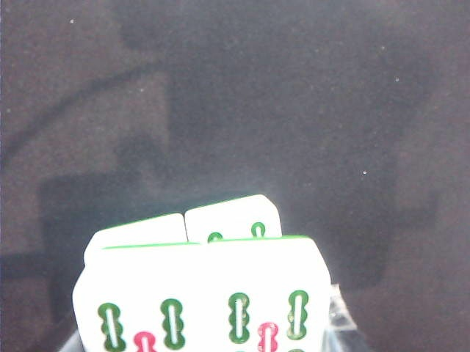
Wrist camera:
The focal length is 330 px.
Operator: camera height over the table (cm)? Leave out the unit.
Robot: 13.0
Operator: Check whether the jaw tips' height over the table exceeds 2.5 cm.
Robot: yes
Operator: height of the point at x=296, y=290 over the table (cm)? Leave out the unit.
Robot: 5.2
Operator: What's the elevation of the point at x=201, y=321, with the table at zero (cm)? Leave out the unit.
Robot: 4.8
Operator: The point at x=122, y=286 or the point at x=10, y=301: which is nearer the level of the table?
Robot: point at x=10, y=301
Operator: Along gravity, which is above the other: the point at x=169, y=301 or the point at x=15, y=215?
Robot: point at x=169, y=301
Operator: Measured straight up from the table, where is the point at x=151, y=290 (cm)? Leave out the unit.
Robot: 4.5
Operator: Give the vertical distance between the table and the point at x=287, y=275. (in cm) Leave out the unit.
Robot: 5.1
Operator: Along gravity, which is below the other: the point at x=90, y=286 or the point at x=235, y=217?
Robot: point at x=235, y=217
